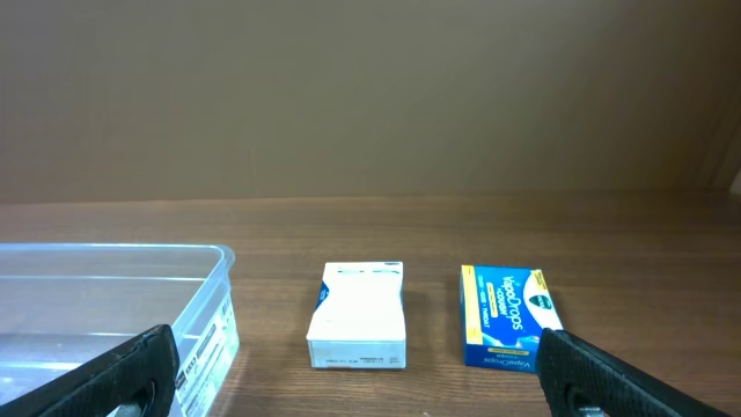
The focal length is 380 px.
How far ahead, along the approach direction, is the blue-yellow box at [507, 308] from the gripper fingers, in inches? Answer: ~7.6 inches
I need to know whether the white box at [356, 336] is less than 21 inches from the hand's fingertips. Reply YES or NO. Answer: YES
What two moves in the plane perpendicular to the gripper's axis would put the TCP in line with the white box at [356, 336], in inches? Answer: left 0.4 inches and down 5.8 inches
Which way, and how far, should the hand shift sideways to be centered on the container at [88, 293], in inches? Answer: left 10.3 inches
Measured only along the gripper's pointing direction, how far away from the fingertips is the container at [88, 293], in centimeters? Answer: ~20.8 centimeters
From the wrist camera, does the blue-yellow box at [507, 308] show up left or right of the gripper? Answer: right
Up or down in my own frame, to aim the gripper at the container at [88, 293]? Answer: down
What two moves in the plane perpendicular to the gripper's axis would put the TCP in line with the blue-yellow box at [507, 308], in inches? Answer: right 4.9 inches and down 5.9 inches
